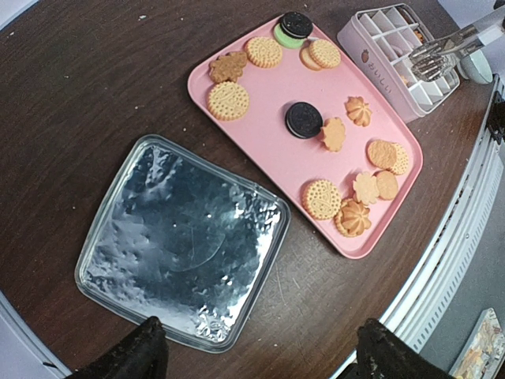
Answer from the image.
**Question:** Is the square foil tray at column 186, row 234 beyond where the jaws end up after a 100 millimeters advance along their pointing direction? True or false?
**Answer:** True

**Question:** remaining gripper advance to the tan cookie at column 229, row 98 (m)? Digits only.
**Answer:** 0.239

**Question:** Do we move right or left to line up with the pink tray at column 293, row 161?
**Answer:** right

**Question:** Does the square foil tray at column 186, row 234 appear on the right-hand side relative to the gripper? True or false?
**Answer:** False

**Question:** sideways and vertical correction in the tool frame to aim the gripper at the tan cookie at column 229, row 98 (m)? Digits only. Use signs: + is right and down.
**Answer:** (-0.037, -0.072)

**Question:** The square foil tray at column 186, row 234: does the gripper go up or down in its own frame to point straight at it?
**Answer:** down

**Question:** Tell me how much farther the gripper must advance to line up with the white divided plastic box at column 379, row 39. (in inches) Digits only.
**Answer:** 13.0

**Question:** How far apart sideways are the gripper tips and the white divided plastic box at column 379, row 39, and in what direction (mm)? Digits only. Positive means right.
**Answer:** 176

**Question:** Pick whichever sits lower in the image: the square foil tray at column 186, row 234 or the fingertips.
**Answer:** The fingertips

